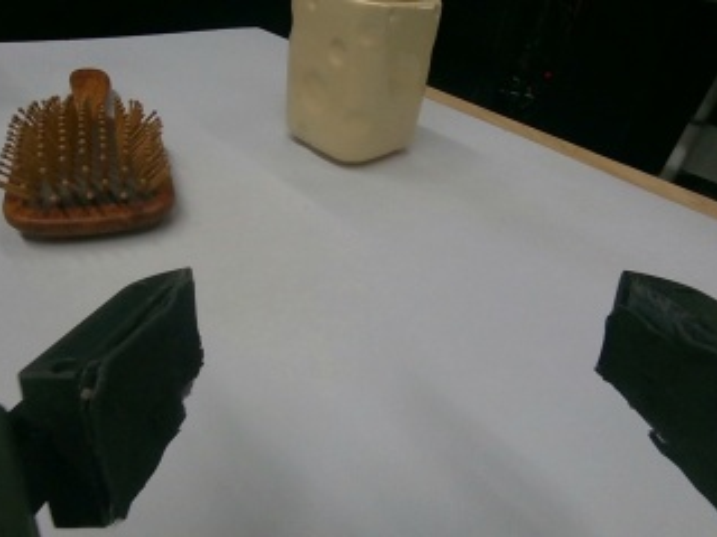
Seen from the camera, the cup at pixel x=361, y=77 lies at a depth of 317 mm.
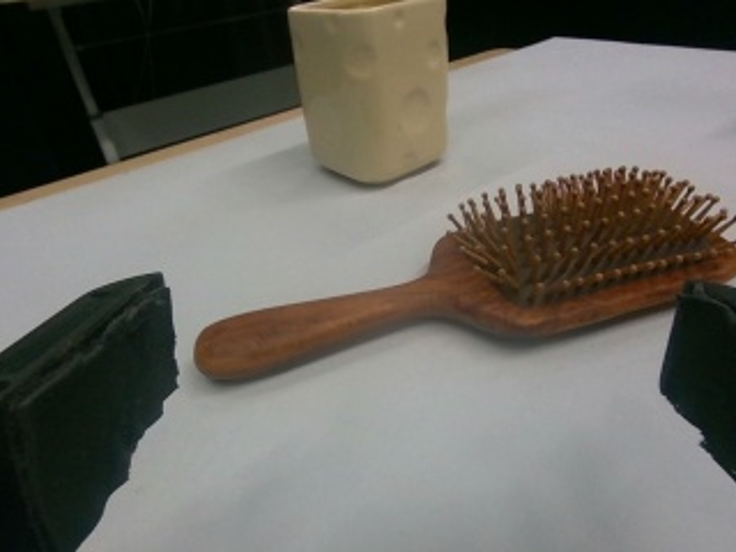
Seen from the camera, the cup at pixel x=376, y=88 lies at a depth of 305 mm.
